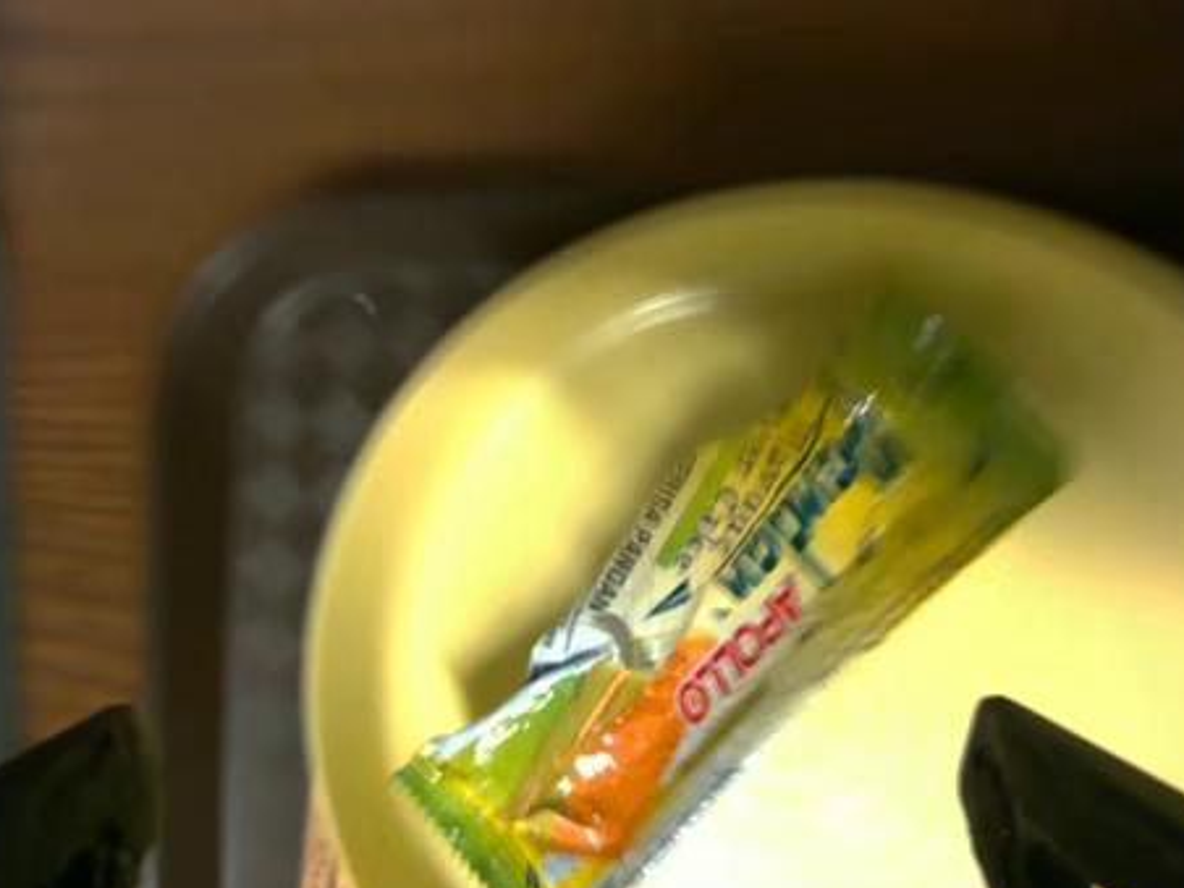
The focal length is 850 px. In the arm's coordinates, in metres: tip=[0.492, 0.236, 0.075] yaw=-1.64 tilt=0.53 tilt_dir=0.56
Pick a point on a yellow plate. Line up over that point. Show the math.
Yellow plate: at (1169, 611)
Where the gripper would land: (647, 669)
Gap right in the image ≈ 0.080 m
Gap up in the image ≈ 0.012 m
Image right, in the arm's axes = (cos(yaw), sin(yaw)) = (cos(-1.64), sin(-1.64)) = (-0.069, -0.998)
Image up, in the arm's axes = (-sin(yaw), cos(yaw)) = (0.998, -0.069)
Move = gap right × image right + gap up × image up = 0.080 × (-0.069, -0.998) + 0.012 × (0.998, -0.069) = (0.006, -0.081) m
New position = tip + move = (0.492, 0.236) + (0.006, -0.081) = (0.498, 0.155) m
Length of the move = √(0.006² + (-0.081)²) = 0.081 m
Lined up before the move (within 0.02 m)? 0.081 ≥ 0.02, so no
